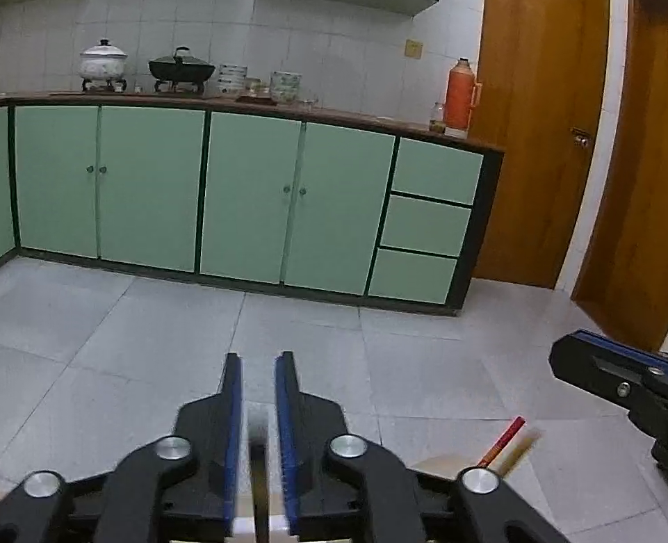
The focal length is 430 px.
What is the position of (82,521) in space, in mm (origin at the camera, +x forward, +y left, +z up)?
(57, 43, -46)

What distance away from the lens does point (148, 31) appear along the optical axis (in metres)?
1.746

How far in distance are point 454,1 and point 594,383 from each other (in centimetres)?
222.9

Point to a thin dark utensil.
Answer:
[261, 540]

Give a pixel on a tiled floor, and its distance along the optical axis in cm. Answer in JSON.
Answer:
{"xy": [119, 338], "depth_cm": 131.7}

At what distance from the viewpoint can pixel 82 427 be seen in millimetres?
933

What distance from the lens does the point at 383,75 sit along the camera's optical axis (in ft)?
6.389

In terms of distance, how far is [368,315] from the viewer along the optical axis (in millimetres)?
1811

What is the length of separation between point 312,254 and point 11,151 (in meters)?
1.431

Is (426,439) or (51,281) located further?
(51,281)

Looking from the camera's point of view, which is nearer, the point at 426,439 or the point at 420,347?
the point at 426,439

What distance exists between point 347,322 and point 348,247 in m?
0.301

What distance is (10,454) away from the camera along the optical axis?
2.500ft

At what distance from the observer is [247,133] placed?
59.89 inches

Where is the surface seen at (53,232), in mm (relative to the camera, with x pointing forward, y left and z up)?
(1624, 1258, 171)

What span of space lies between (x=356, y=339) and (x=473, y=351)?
50.1 centimetres

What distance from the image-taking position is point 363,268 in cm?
178.8

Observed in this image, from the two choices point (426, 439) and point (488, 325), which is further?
point (488, 325)

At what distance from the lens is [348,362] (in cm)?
148.2
